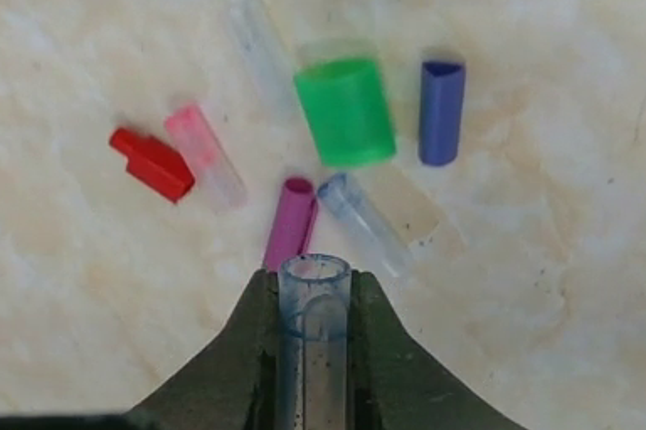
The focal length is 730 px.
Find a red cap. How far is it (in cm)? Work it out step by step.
Pixel: (157, 167)
Edges: (112, 135), (190, 187)
Apparent size = √((190 - 112)² + (187 - 135)²) = 94 px
Physical size ≈ 3.5 cm
Depth = focal length × physical size / apparent size = 730 × 3.5 / 94 = 27.2 cm
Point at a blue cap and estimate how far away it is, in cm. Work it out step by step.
Pixel: (443, 74)
Edges: (439, 165), (443, 61)
Apparent size = √((443 - 439)² + (165 - 61)²) = 104 px
Physical size ≈ 3.1 cm
Depth = focal length × physical size / apparent size = 730 × 3.1 / 104 = 21.8 cm
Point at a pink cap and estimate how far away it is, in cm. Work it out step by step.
Pixel: (185, 125)
Edges: (178, 112), (233, 208)
Apparent size = √((233 - 178)² + (208 - 112)²) = 111 px
Physical size ≈ 4.2 cm
Depth = focal length × physical size / apparent size = 730 × 4.2 / 111 = 27.6 cm
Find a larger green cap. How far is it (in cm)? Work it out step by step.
Pixel: (340, 86)
Edges: (333, 61), (359, 166)
Apparent size = √((359 - 333)² + (166 - 61)²) = 108 px
Physical size ≈ 3.3 cm
Depth = focal length × physical size / apparent size = 730 × 3.3 / 108 = 22.3 cm
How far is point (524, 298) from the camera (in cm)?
24.5
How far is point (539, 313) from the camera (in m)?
0.246
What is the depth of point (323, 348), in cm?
12.3
